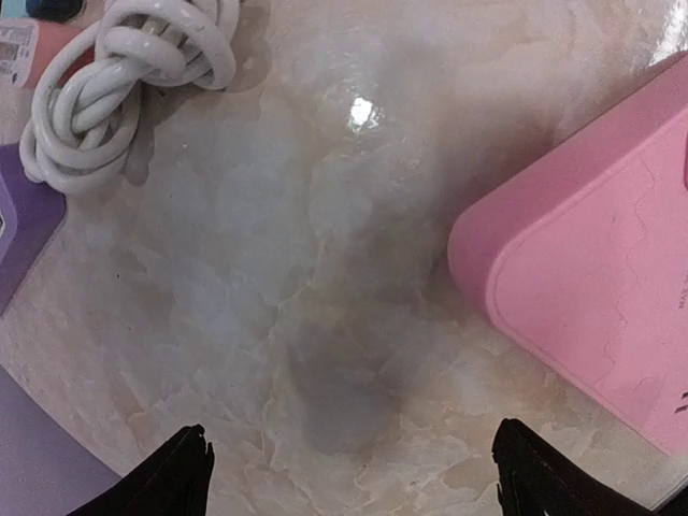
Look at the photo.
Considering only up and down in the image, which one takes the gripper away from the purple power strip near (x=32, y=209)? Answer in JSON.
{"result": "down"}
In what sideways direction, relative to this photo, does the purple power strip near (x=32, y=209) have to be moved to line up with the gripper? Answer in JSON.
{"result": "right"}
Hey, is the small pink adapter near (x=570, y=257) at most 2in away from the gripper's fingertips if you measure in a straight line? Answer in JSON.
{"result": false}
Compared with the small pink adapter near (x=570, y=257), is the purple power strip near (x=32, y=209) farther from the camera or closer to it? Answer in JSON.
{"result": "farther"}
